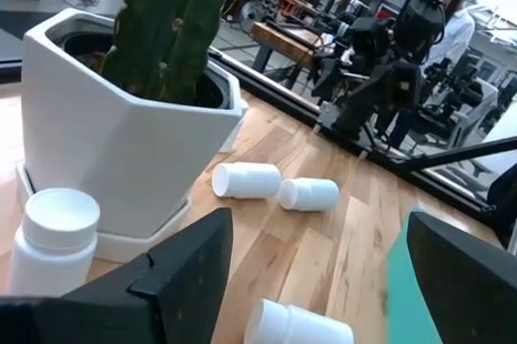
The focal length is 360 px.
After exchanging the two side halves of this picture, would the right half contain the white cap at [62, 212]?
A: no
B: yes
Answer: B: yes
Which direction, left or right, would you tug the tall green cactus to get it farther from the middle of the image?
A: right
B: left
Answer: B: left
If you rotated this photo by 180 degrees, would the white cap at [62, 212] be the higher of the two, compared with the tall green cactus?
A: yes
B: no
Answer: A: yes
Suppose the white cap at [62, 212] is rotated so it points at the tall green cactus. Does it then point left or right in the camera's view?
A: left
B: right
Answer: B: right
